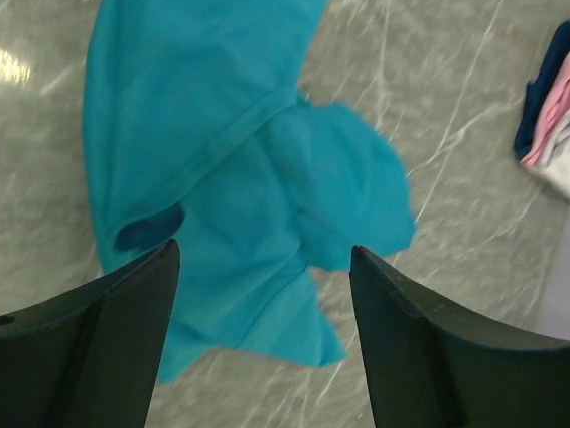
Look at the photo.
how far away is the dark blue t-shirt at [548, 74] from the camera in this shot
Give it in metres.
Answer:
0.533
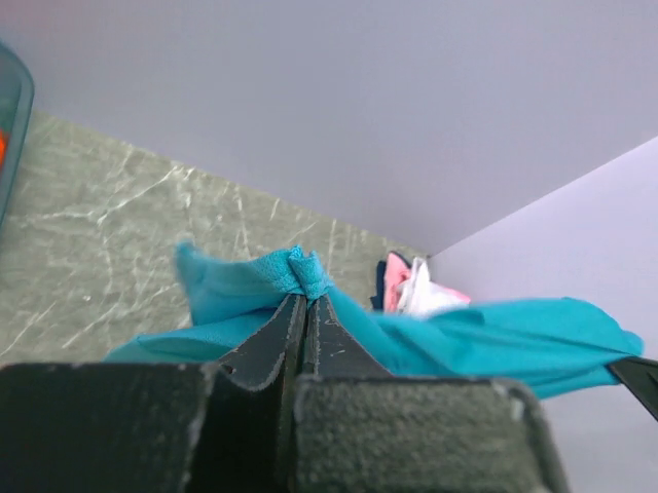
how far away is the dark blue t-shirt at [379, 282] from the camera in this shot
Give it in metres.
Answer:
0.896
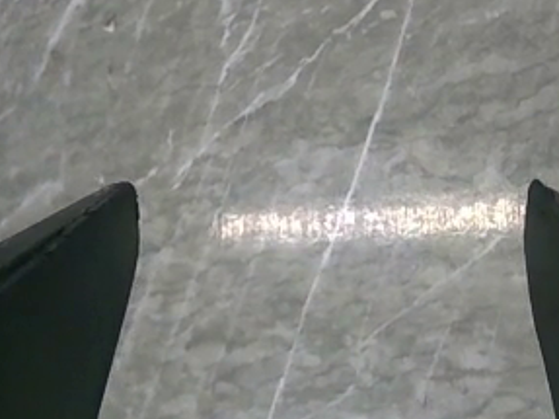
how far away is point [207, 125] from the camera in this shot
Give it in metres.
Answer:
0.458
